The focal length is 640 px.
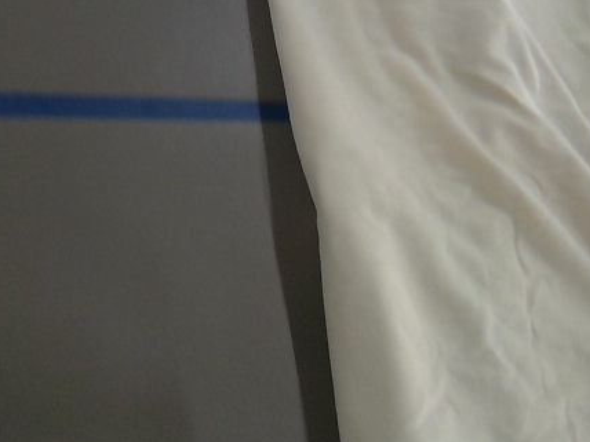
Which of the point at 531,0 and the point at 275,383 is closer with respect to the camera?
the point at 275,383

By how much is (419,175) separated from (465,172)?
23 mm

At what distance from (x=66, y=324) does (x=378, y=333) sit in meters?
0.110

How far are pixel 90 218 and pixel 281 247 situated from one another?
72 mm

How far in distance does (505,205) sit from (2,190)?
0.663ft

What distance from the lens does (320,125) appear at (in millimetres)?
261

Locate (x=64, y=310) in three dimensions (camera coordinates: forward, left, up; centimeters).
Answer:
(21.6, 7.7, -3.0)

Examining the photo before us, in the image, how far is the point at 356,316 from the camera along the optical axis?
0.794 feet

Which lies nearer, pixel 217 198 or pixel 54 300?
pixel 54 300

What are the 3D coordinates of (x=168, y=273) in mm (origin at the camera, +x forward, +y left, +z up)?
(232, 45, -19)

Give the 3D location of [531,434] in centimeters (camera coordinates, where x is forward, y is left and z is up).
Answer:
(25.2, -9.4, -8.5)

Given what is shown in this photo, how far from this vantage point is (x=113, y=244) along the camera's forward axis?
0.748 ft

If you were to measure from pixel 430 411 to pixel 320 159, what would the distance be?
106 mm

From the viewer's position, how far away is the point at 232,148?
0.256 meters

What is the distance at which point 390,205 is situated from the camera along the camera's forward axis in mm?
260

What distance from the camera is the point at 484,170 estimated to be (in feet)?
0.926

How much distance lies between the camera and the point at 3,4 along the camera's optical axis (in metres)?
0.237

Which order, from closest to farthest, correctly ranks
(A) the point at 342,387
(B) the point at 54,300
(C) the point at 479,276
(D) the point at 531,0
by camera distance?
1. (B) the point at 54,300
2. (A) the point at 342,387
3. (C) the point at 479,276
4. (D) the point at 531,0

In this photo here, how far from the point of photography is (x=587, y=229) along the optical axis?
0.296 meters

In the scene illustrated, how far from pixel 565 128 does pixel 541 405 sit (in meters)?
0.141

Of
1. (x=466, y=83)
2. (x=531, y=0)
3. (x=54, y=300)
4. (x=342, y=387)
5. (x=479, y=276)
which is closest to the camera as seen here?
(x=54, y=300)

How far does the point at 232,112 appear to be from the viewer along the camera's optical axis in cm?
26.1

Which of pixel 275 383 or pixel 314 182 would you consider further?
pixel 314 182
